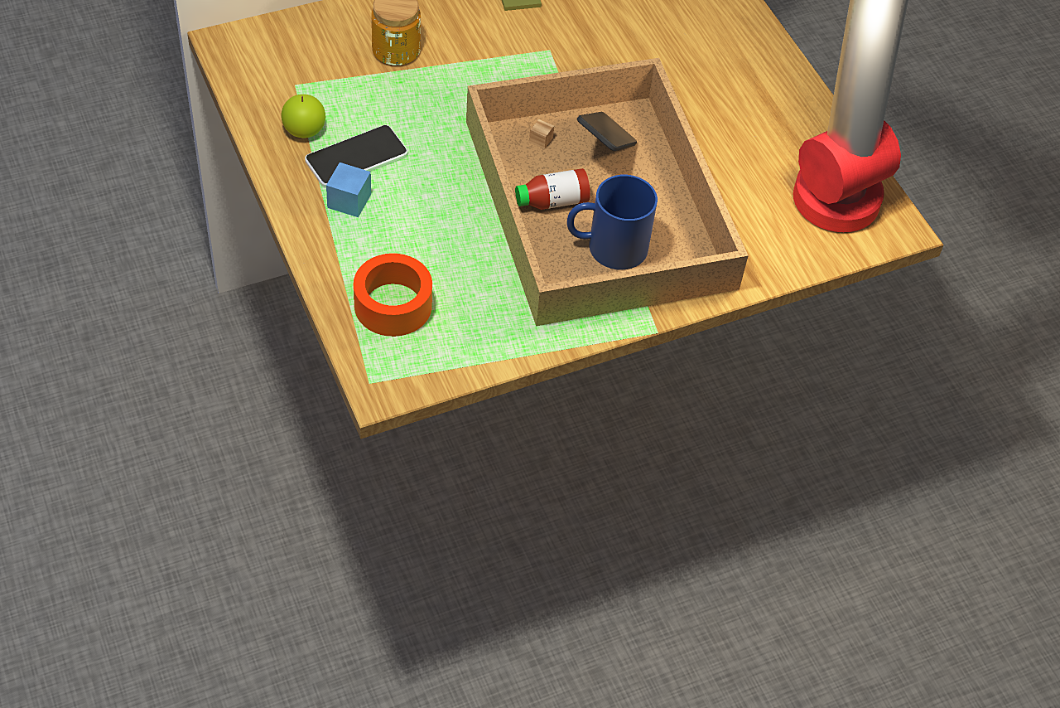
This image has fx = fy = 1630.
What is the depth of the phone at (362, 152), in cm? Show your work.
True size ≈ 14.2 cm
Edges: (313, 172), (399, 139)
Size in the image = sqrt((399 - 313)^2 + (172 - 139)^2) = 92 px
Distance = focal length * true size / size in the image = 1630 * 14.2 / 92 = 251.6 cm
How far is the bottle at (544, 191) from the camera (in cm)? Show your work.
True size ≈ 10.7 cm
Edges: (516, 196), (589, 184)
Size in the image = sqrt((589 - 516)^2 + (196 - 184)^2) = 74 px
Distance = focal length * true size / size in the image = 1630 * 10.7 / 74 = 235.7 cm
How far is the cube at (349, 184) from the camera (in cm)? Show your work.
True size ≈ 6.5 cm
Edges: (341, 211), (355, 168)
Size in the image = sqrt((355 - 341)^2 + (211 - 168)^2) = 45 px
Distance = focal length * true size / size in the image = 1630 * 6.5 / 45 = 235.4 cm
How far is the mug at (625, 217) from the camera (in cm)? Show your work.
True size ≈ 12.4 cm
Edges: (590, 250), (654, 191)
Size in the image = sqrt((654 - 590)^2 + (250 - 191)^2) = 87 px
Distance = focal length * true size / size in the image = 1630 * 12.4 / 87 = 232.3 cm
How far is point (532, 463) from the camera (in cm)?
289.9
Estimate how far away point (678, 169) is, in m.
2.445
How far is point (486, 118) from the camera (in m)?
2.383
